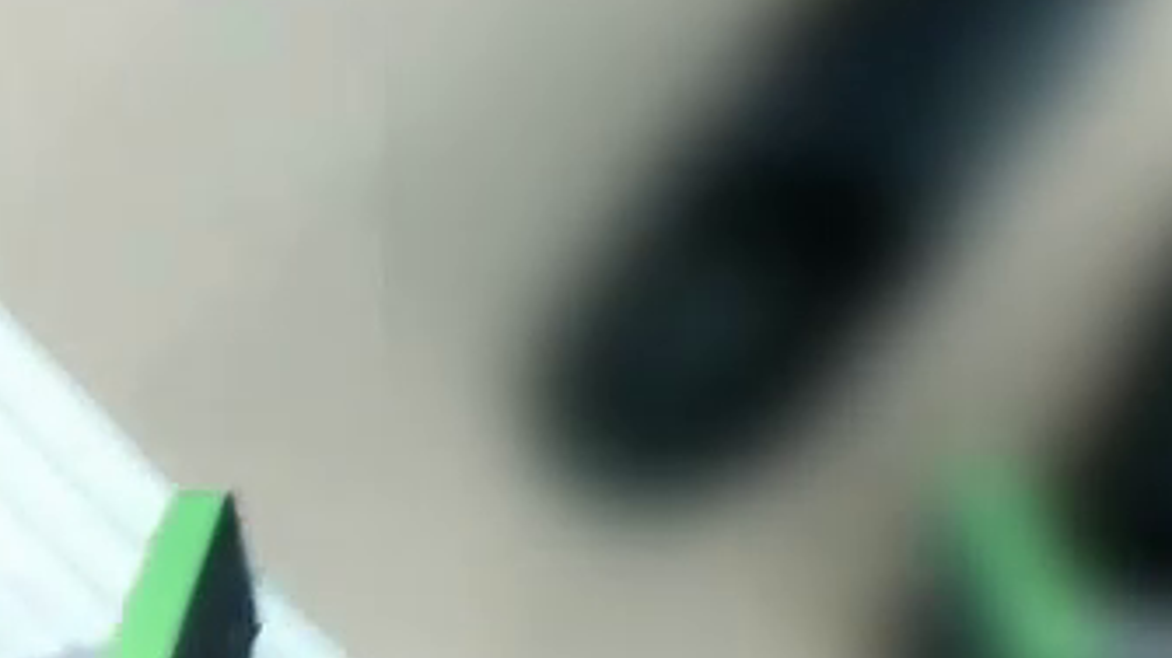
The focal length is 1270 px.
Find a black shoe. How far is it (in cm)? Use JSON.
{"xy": [869, 134], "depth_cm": 42.8}
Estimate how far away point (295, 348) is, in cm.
41.6
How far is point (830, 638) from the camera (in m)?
0.417
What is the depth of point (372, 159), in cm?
42.1
